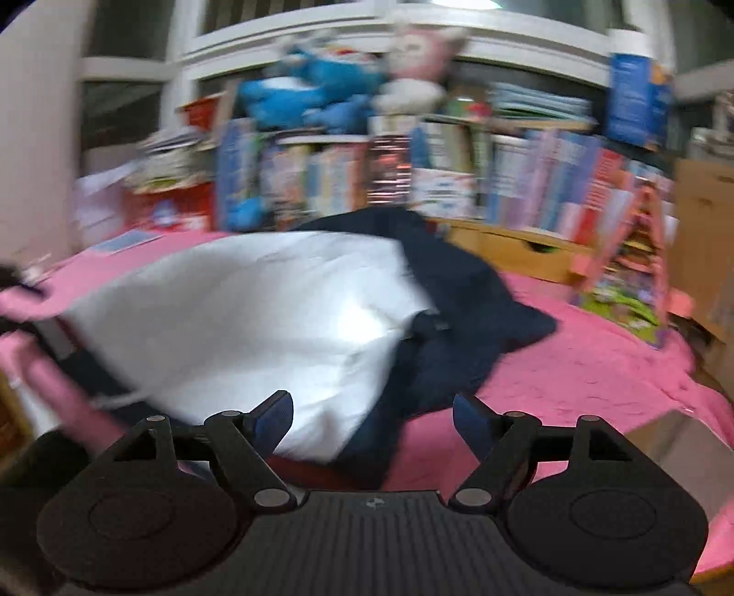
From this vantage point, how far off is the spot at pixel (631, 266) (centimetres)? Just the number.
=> 41.0
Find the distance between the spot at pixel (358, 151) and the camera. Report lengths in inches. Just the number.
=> 25.3
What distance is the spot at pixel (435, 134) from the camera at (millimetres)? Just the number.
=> 642
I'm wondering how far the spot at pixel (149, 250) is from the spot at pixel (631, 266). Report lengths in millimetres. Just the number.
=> 924
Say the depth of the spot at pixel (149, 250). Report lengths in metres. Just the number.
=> 0.644
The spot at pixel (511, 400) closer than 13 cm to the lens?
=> nope
